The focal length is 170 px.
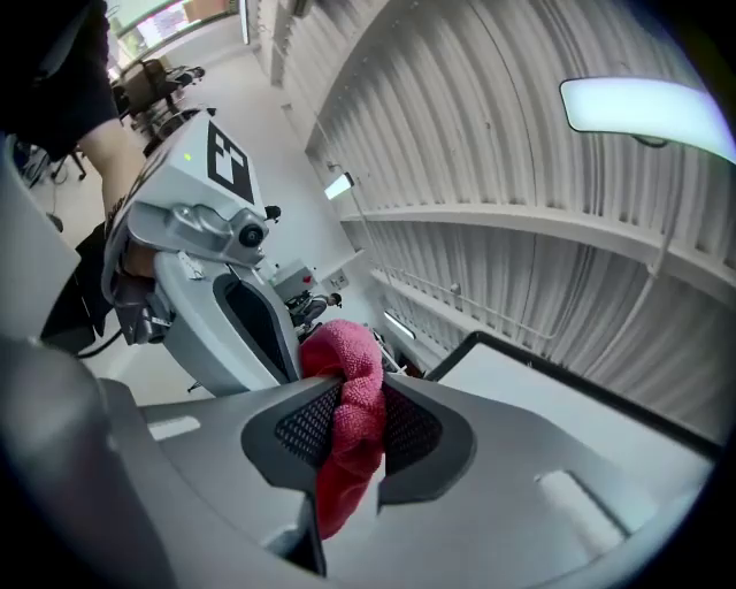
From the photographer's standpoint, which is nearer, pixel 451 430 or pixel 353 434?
pixel 451 430

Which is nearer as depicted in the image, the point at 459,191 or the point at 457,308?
the point at 459,191

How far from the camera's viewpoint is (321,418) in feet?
0.253

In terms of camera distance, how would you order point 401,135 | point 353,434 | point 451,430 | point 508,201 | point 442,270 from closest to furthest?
point 451,430 → point 353,434 → point 508,201 → point 401,135 → point 442,270

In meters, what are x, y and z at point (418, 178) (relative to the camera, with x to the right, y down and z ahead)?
(0.539, -1.106, 1.547)

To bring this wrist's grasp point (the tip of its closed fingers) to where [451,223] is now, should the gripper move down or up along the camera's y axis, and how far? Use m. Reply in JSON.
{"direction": "up", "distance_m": 0.684}

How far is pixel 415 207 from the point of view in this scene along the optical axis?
179.6cm

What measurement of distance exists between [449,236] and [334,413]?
6.246 feet

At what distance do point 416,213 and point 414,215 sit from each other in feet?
0.221

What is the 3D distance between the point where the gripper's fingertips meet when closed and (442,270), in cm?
221.9

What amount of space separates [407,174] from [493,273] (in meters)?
1.309

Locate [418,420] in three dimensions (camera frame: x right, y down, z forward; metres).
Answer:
(0.024, 0.058, 0.064)

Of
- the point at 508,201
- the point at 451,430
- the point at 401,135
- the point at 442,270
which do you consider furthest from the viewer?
the point at 442,270

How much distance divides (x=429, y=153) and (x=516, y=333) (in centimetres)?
197.7

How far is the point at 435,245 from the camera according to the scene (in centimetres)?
192.4

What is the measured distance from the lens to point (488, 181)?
989 mm

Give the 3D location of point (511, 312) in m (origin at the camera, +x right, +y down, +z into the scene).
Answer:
(1.471, 0.233, 1.444)

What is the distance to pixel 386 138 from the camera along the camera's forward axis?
4.897 ft

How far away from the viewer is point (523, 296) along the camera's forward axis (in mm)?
1232

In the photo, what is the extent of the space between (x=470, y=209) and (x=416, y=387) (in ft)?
5.034

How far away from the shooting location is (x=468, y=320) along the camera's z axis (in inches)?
80.63

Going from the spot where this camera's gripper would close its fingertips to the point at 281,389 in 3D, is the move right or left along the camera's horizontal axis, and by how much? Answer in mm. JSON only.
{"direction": "left", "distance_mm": 34}

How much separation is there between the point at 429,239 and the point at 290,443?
7.051ft

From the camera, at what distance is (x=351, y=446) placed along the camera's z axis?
71mm

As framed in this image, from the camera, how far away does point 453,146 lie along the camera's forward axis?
1.024 m

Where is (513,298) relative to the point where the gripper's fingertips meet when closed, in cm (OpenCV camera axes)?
(140.5, 3.6, 124.2)

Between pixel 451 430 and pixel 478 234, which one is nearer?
pixel 451 430
